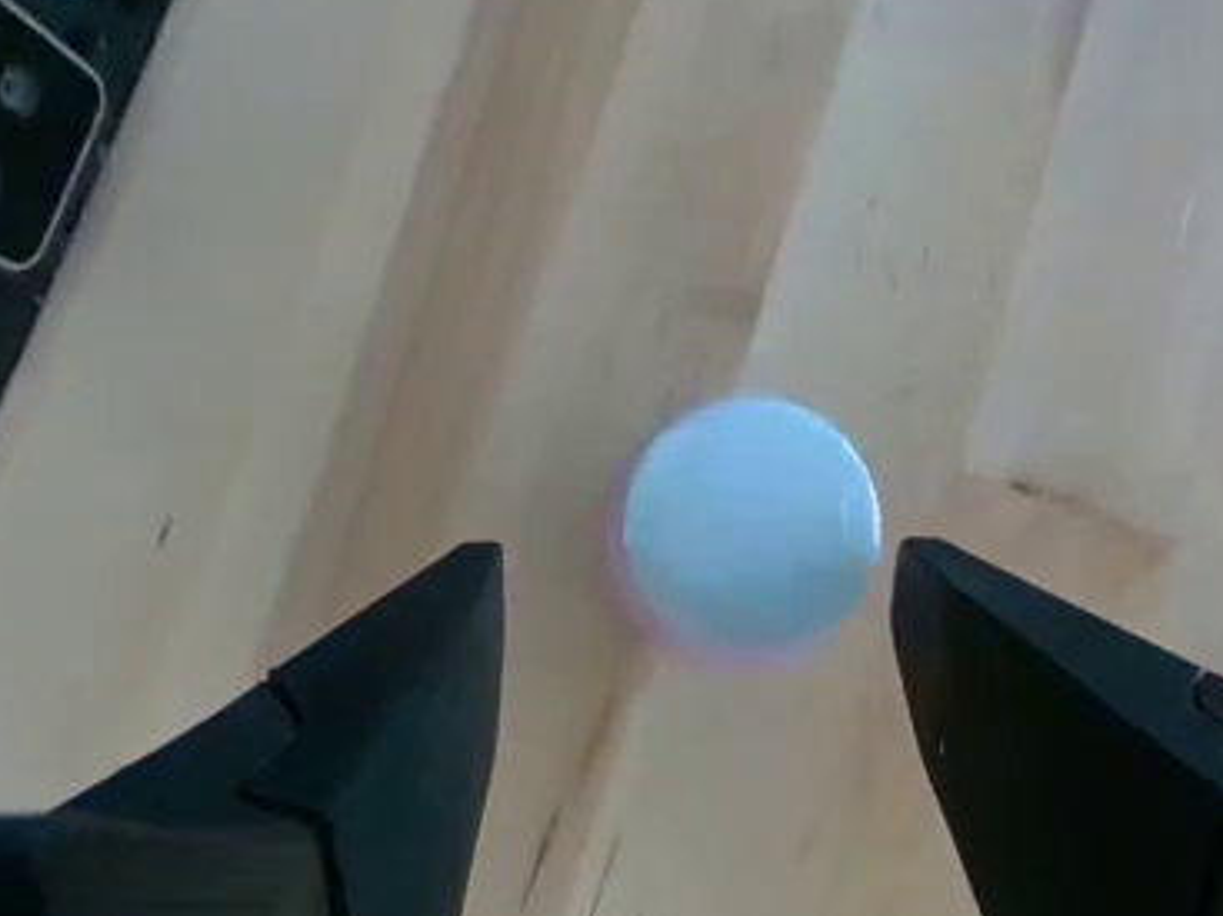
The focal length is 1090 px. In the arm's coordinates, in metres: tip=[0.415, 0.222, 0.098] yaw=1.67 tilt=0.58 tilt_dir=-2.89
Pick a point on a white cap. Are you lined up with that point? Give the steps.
White cap: at (748, 551)
Where the gripper would land: (725, 600)
Error right in the picture ≈ 0.003 m
Error up in the picture ≈ 0.006 m
Picture right, in the arm's axes = (cos(yaw), sin(yaw)) = (cos(1.67), sin(1.67)) = (-0.099, 0.995)
Picture up, in the arm's axes = (-sin(yaw), cos(yaw)) = (-0.995, -0.099)
Move = error right * picture right + error up * picture up = 0.003 * (-0.099, 0.995) + 0.006 * (-0.995, -0.099) = (-0.006, 0.002) m
Target = tip + move = (0.415, 0.222) + (-0.006, 0.002) = (0.409, 0.224) m
Length of the move = sqrt((-0.006)^2 + 0.002^2) = 0.006 m
Lined up (within 0.02 m)? 0.006 < 0.02, so yes
